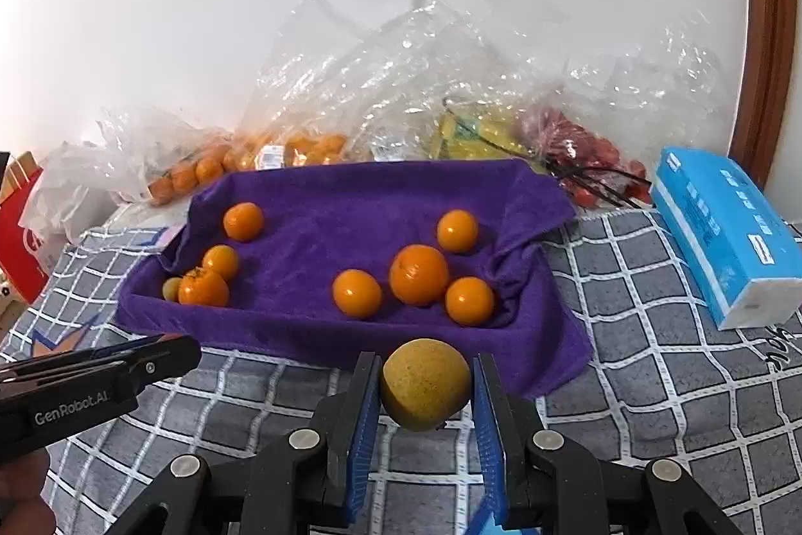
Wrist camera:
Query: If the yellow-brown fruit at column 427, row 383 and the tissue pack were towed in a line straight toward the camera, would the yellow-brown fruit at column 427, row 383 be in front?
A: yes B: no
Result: A
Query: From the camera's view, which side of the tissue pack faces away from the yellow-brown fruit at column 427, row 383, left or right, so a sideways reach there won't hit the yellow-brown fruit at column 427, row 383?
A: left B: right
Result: B
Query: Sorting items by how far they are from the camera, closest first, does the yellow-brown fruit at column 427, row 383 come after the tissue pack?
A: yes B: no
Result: B
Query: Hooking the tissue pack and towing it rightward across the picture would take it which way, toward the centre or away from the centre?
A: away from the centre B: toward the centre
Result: A
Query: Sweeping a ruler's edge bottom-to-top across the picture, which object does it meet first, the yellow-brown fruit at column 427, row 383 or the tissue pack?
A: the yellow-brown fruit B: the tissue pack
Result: A
